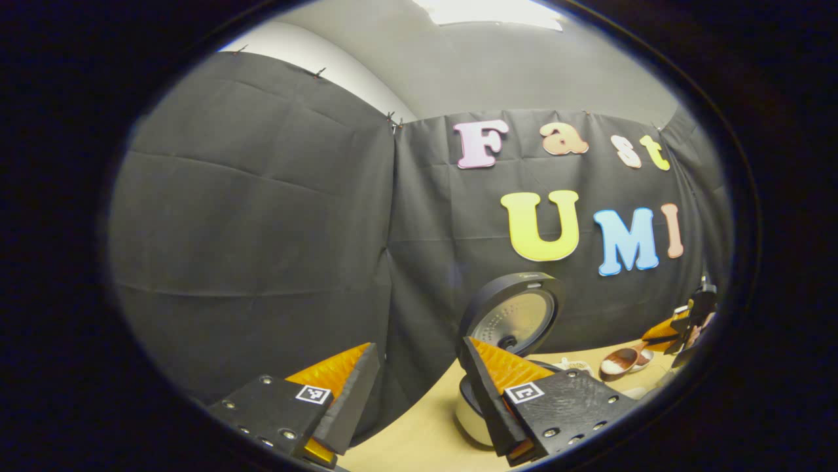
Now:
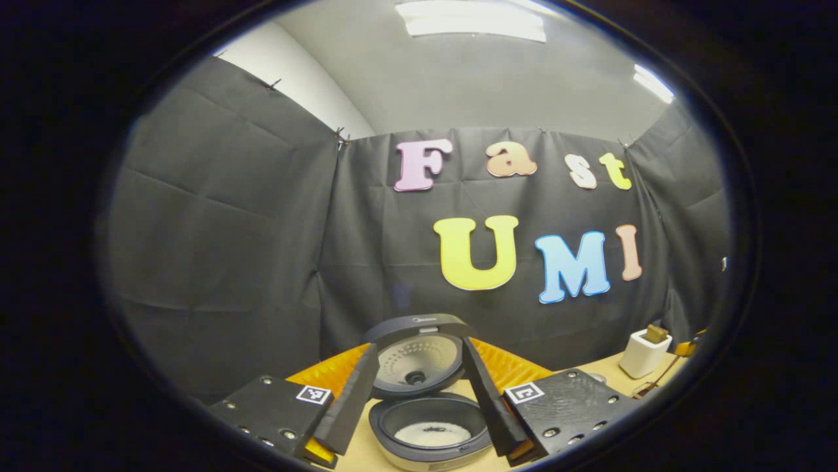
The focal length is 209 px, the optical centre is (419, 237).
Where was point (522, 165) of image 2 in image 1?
[575, 144]
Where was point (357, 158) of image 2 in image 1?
[415, 140]
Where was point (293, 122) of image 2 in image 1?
[347, 106]
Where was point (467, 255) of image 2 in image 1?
[534, 228]
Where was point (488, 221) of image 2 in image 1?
[551, 196]
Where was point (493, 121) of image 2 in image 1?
[537, 104]
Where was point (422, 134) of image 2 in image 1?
[476, 115]
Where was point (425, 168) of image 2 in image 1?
[486, 146]
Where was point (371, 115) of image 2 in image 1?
[412, 102]
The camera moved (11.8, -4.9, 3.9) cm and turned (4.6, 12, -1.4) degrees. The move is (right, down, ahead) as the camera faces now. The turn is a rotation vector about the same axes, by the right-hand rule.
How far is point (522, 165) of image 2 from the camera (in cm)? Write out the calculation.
Same point in image 1: (575, 144)
Lens distortion: too large to triangulate
Depth ≈ 92.0 cm
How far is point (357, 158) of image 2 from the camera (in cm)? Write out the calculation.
Same point in image 1: (415, 140)
Lens distortion: too large to triangulate
Depth ≈ 113.6 cm
